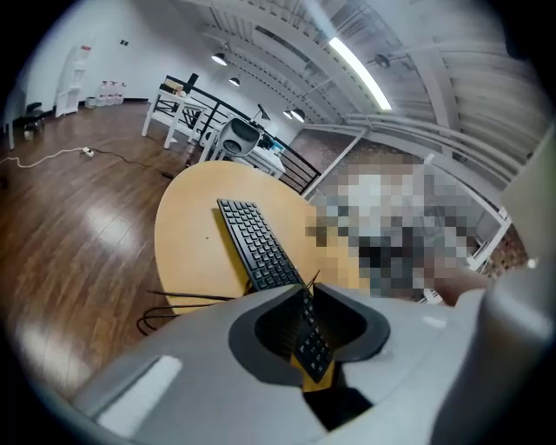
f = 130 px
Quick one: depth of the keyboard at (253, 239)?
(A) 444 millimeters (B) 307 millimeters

B

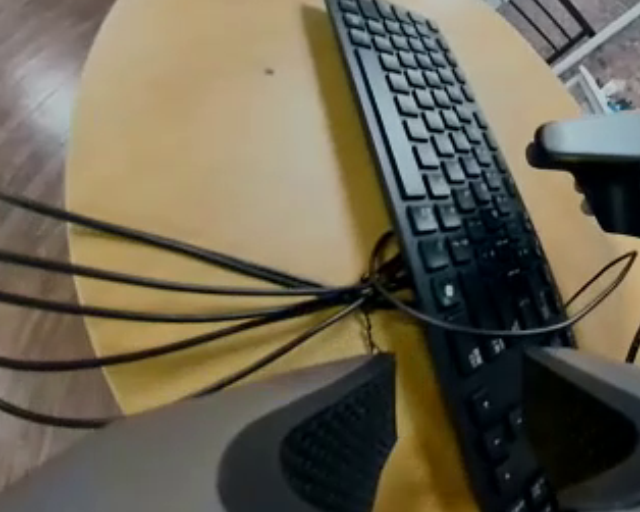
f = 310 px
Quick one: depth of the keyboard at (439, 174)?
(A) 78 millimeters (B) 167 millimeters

B

